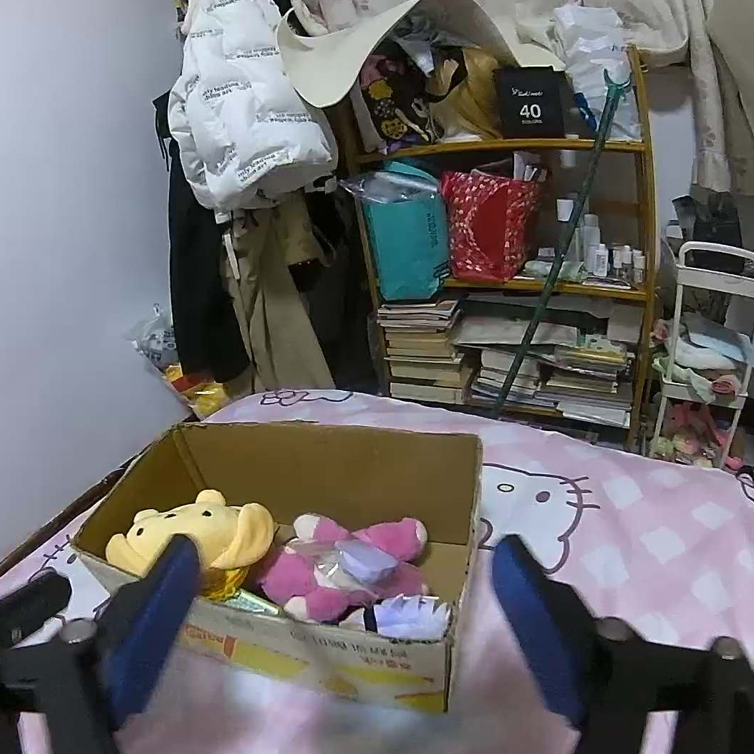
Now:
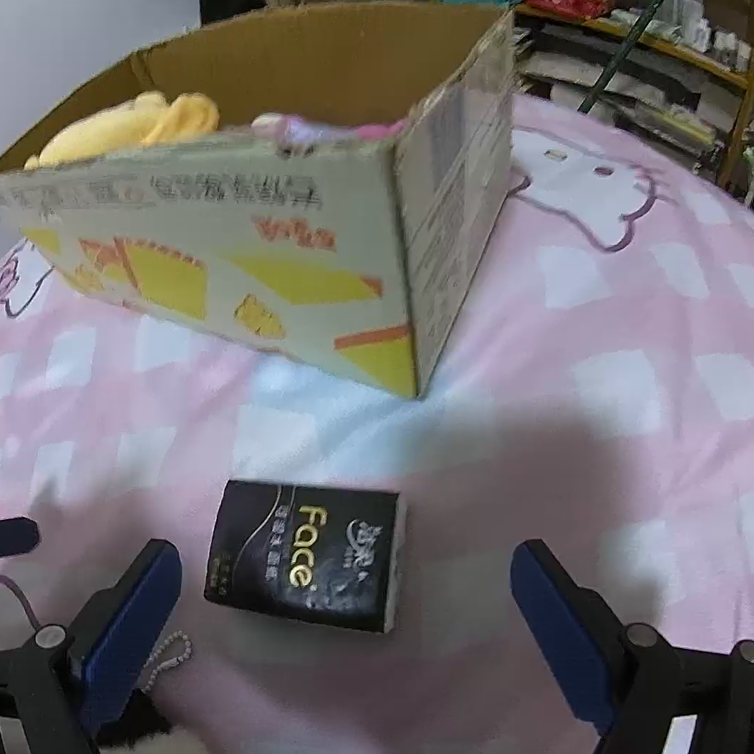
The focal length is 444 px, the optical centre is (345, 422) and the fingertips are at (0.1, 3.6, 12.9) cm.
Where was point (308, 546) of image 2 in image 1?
out of view
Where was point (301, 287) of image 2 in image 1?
[379, 678]
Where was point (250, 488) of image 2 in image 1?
out of view
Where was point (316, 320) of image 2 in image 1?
[386, 690]
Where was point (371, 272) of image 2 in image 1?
[428, 676]
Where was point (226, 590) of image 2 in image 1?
out of view
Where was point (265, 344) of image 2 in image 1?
[338, 694]
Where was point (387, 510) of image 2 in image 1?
out of view
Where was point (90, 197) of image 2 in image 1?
[221, 619]
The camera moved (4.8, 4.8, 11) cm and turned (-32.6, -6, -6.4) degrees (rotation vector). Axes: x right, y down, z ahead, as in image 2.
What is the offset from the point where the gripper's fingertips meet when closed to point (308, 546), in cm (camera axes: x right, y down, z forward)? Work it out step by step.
Match in image 1: out of view, so can't triangulate
Depth ≈ 13.8 cm
Right of the camera = (x - centre x) * depth / focal length = (308 - 345) * 13.8 / 444 = -1.2 cm
Down from the camera = (y - centre y) * depth / focal length = (546 - 422) * 13.8 / 444 = 3.9 cm
Offset = (right, down, depth) - fingertips = (-1.2, 3.9, 13.8) - (0.1, 3.6, 12.9) = (-1.3, 0.3, 0.9) cm
If I closed now, would that point be between the fingertips? maybe
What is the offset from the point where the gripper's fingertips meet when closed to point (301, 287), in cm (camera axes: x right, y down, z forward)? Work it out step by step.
Match in image 1: (379, 678)
Lens distortion: too large to triangulate
Depth ≈ 13.1 cm
Right of the camera ≈ -1.4 cm
Down from the camera ≈ -4.2 cm
Offset = (right, down, depth) - fingertips = (-1.4, -4.2, 13.1) - (0.1, 3.6, 12.9) = (-1.5, -7.8, 0.2) cm
If I closed now, would that point be between the fingertips? no
